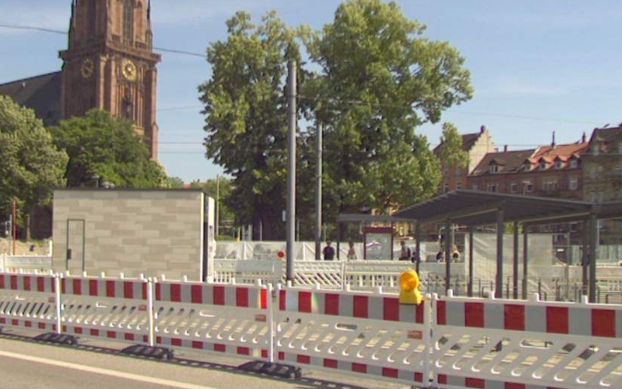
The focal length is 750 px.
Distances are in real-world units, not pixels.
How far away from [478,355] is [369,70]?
43261mm

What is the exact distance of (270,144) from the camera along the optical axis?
68150mm

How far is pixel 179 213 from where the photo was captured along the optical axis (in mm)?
17705

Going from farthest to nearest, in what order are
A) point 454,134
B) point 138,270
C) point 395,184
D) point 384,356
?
point 454,134 → point 395,184 → point 138,270 → point 384,356

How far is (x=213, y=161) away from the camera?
5934 cm

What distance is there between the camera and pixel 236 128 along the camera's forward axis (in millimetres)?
54985

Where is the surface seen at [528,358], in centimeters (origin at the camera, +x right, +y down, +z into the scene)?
(303, 225, 1096)

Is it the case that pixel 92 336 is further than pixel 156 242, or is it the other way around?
pixel 156 242

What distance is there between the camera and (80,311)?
1753cm

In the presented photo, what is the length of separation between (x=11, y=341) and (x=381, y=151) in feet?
170

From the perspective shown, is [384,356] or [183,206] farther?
[183,206]

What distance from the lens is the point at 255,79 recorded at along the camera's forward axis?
213 feet

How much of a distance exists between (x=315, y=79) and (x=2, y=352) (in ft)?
188

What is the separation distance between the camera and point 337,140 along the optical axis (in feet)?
188

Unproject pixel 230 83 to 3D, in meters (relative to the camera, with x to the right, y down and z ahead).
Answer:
(-6.44, -8.62, 60.07)

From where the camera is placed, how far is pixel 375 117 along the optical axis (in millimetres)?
57364

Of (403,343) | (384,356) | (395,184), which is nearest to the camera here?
(384,356)

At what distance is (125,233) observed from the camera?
17.7m

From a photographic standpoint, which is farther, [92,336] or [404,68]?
[404,68]

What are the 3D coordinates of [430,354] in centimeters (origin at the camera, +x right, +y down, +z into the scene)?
(169, 225, 1107)

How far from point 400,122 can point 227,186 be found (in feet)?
52.1

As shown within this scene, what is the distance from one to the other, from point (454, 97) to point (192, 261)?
146 ft

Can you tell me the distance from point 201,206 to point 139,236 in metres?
1.66
